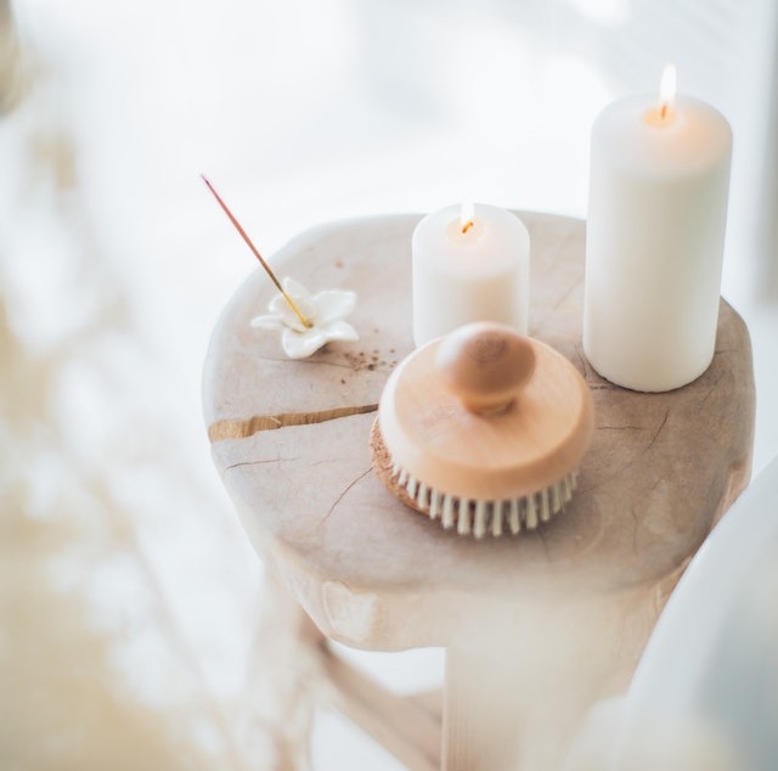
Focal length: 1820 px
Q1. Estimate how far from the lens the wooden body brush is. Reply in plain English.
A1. 85.5 cm from the camera.

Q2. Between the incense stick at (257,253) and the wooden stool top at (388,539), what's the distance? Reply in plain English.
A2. It's about 17.3 cm.

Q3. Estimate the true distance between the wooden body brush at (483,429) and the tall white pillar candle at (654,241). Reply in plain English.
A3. Straight line: 13.3 cm.

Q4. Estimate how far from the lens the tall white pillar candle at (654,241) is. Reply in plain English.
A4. Roughly 89.8 cm.

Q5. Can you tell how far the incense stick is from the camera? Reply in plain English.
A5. Looks like 95.8 cm.

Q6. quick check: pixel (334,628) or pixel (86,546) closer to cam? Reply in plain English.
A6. Pixel (334,628) is nearer.

